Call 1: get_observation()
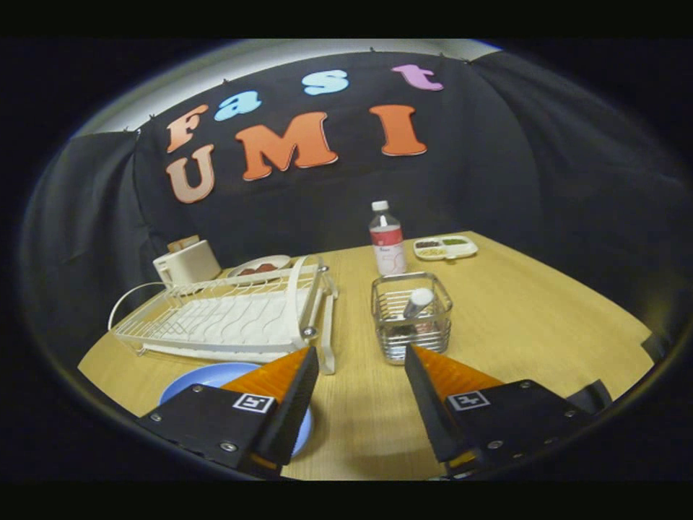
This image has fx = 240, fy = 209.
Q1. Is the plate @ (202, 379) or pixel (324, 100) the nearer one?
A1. The plate @ (202, 379), by the look of it.

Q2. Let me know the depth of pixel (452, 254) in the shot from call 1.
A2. 50.6 centimetres or so.

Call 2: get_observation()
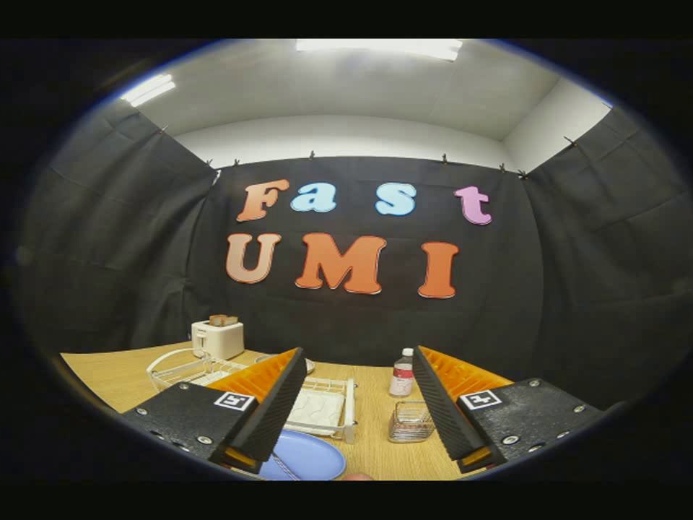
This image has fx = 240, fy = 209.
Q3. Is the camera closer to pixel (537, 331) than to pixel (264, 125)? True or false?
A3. True.

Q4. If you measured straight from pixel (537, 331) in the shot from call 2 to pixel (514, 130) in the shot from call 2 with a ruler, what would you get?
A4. They're about 195.2 centimetres apart.

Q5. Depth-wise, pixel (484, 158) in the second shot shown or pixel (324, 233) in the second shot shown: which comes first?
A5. It's pixel (324, 233) in the second shot shown.

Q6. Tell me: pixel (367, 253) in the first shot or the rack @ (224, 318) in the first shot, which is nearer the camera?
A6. The rack @ (224, 318) in the first shot is in front.

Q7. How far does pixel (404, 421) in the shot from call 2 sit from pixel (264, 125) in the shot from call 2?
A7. roughly 215.0 centimetres

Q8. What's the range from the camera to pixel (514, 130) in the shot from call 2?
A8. 138.3 centimetres.

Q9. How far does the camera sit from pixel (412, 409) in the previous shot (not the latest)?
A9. 17.5 centimetres or so.

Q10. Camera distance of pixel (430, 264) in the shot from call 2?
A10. Pixel (430, 264) in the shot from call 2 sits about 85.3 centimetres away.

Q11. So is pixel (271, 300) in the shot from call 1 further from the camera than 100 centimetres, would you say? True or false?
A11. False.

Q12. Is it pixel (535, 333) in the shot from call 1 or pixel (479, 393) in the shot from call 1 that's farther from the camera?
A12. That would be pixel (535, 333) in the shot from call 1.

